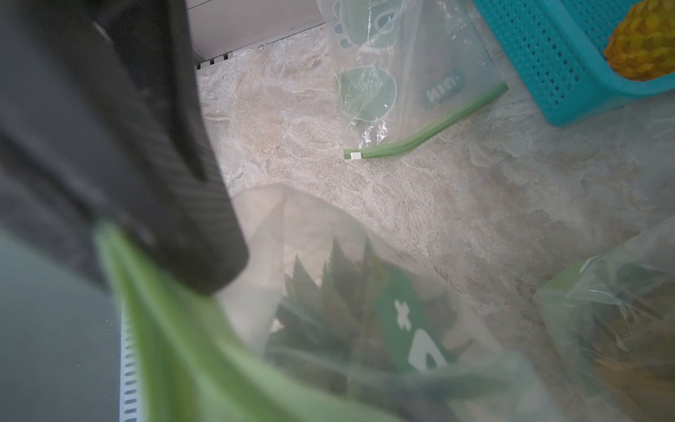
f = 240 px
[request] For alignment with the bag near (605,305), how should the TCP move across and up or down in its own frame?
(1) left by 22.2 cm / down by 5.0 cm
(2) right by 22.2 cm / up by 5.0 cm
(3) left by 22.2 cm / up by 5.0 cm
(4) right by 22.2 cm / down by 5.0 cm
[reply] 4
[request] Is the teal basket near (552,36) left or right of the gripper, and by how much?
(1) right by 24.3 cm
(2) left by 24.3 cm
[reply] 1
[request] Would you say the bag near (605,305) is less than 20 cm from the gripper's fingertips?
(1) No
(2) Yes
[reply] 1
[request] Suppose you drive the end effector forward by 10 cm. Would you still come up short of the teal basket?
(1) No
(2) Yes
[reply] 2
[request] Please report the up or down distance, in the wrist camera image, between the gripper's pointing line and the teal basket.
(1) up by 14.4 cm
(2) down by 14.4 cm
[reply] 1
